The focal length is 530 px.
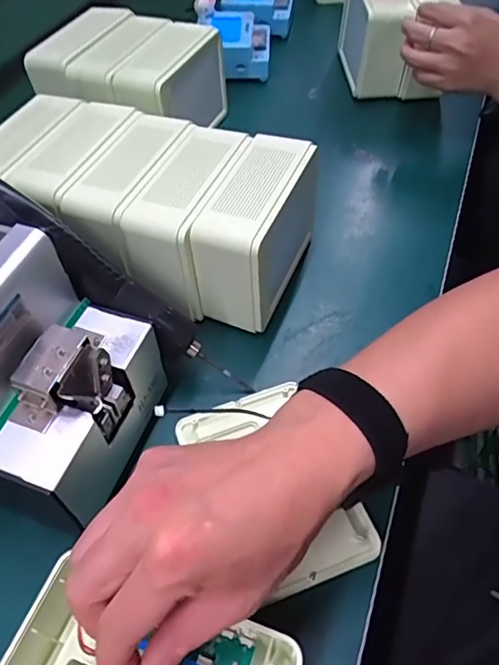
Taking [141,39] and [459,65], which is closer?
[459,65]

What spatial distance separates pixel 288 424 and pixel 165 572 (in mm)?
91

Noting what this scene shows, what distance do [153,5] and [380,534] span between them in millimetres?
889

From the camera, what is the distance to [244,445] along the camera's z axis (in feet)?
0.848

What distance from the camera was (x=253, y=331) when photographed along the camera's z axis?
44.0cm

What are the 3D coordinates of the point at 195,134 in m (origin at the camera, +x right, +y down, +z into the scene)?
(-0.046, -0.167, 0.447)

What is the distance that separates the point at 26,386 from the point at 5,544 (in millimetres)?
123

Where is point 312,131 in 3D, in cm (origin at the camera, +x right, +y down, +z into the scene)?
(7.5, -24.0, 63.4)

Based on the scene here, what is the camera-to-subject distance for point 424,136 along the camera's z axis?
630mm

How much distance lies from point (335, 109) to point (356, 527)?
504 mm

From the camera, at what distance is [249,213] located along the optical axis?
0.385 metres

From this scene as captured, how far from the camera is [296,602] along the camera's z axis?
323mm

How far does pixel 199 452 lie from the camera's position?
258 mm

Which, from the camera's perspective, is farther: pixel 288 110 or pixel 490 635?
pixel 288 110

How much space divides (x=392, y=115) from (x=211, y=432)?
0.473 meters

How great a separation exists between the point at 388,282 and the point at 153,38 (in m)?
0.393

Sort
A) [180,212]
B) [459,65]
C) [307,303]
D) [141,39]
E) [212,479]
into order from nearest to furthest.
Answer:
[212,479]
[180,212]
[307,303]
[459,65]
[141,39]

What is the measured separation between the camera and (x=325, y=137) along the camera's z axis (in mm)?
612

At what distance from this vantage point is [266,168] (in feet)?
1.395

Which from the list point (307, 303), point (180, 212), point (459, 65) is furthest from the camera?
point (459, 65)

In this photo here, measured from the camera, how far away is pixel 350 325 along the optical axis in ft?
1.488

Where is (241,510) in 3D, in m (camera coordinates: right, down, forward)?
(-0.004, 0.077, 0.230)

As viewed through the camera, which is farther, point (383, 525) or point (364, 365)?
point (383, 525)
